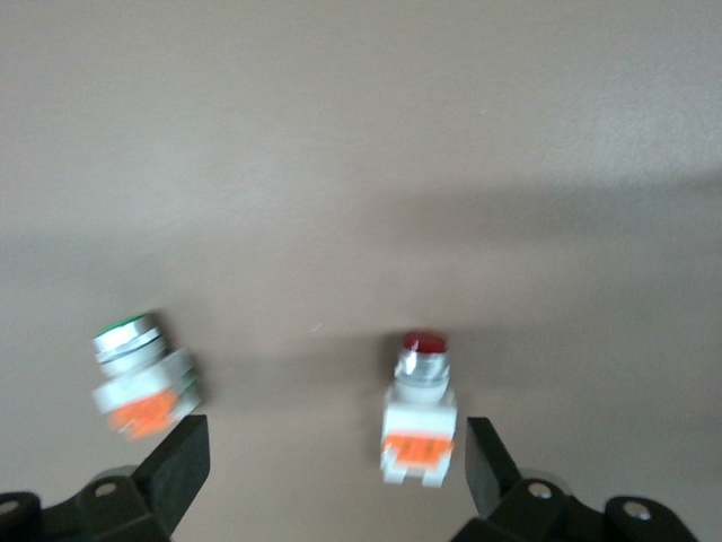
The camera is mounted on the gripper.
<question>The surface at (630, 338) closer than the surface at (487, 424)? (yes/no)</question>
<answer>no</answer>
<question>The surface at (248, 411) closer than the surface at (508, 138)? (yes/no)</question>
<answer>no</answer>
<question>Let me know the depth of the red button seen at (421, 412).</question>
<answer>22.5 cm</answer>
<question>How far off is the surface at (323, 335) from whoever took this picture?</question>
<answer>25.0 cm</answer>
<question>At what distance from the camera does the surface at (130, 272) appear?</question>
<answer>24.9 cm</answer>
